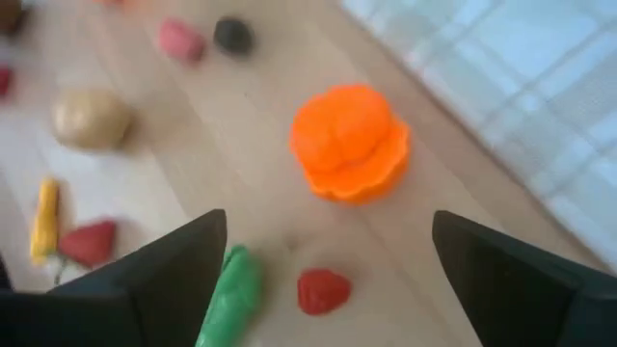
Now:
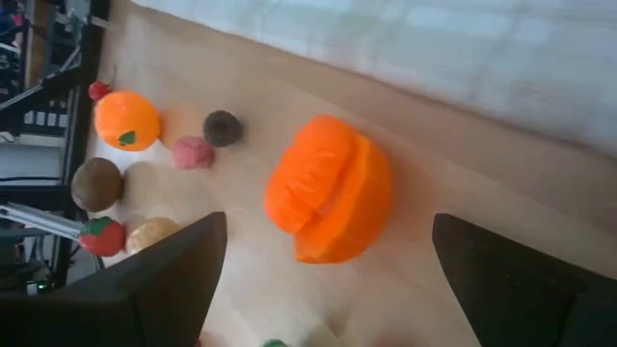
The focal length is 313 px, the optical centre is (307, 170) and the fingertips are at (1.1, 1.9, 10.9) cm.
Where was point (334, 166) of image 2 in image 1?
[375, 134]
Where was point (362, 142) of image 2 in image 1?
[403, 126]
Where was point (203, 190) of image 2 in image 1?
[173, 82]
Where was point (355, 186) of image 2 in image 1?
[390, 158]
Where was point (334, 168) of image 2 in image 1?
[375, 136]
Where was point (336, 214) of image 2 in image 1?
[364, 171]
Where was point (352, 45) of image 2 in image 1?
[411, 40]
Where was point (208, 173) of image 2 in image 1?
[187, 68]
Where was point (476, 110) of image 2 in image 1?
[479, 138]
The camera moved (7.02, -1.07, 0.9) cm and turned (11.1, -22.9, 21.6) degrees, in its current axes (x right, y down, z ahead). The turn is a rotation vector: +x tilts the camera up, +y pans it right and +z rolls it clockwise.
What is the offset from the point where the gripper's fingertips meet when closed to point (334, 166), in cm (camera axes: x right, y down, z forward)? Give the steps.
Same point in image 1: (375, 134)
Lens distortion: small
Without the rotation = (375, 134) rotated by (-11.1, 22.9, -21.6) degrees = (512, 141)
Parallax in x = 512 - 334 = 178 px
Pixels from centre = 512 - 307 = 205 px
Depth = (focal length * move right - pixels from centre * move ahead) / parallax = (313 * 7.02 - 205 * 0.9) / 178 = (2197.26 - 184.5) / 178 = 2012.76 / 178 = 11.3 cm
Right of the camera = (x - centre x) * depth / focal length = (334 - 307) * 11.3 / 313 = 1.0 cm
Down from the camera = (y - centre y) * depth / focal length = (166 - 170) * 11.3 / 313 = -0.1 cm
From the fingertips = (right, down, depth) - fingertips = (1.0, -0.1, 11.3) - (1.1, 1.9, 10.9) = (-0.1, -2.0, 0.4) cm
Between the fingers? maybe
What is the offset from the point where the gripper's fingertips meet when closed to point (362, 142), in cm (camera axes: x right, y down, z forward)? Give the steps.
Same point in image 1: (403, 126)
Lens distortion: small
Without the rotation = (403, 126) rotated by (-11.1, 22.9, -21.6) degrees = (543, 118)
Parallax in x = 543 - 362 = 181 px
Pixels from centre = 543 - 307 = 236 px
Depth = (focal length * move right - pixels from centre * move ahead) / parallax = (313 * 7.02 - 236 * 0.9) / 181 = (2197.26 - 212.4) / 181 = 1984.86 / 181 = 11.0 cm
Right of the camera = (x - centre x) * depth / focal length = (362 - 307) * 11.0 / 313 = 1.9 cm
Down from the camera = (y - centre y) * depth / focal length = (142 - 170) * 11.0 / 313 = -1.0 cm
From the fingertips = (right, down, depth) - fingertips = (1.9, -1.0, 11.0) - (1.1, 1.9, 10.9) = (0.8, -2.9, 0.1) cm
Between the fingers? no
